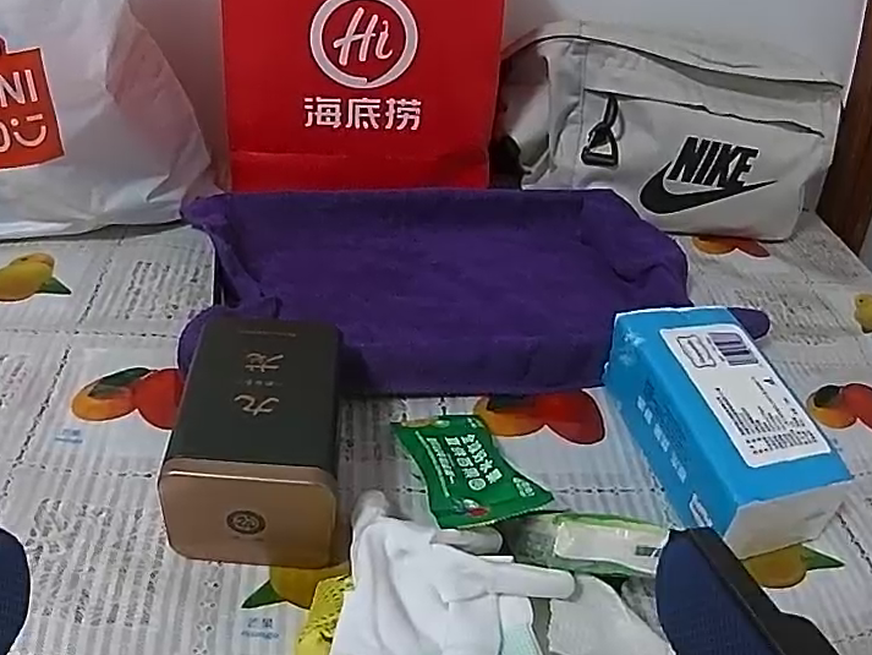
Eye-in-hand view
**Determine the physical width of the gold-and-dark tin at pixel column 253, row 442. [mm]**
79

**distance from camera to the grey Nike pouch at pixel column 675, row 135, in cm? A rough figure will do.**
61

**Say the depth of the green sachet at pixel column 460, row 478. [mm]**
372

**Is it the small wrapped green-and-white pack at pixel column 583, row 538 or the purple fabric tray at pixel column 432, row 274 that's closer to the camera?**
small wrapped green-and-white pack

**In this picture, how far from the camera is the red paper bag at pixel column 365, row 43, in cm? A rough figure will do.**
58

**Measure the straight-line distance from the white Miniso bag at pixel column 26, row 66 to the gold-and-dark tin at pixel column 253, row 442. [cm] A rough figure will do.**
34

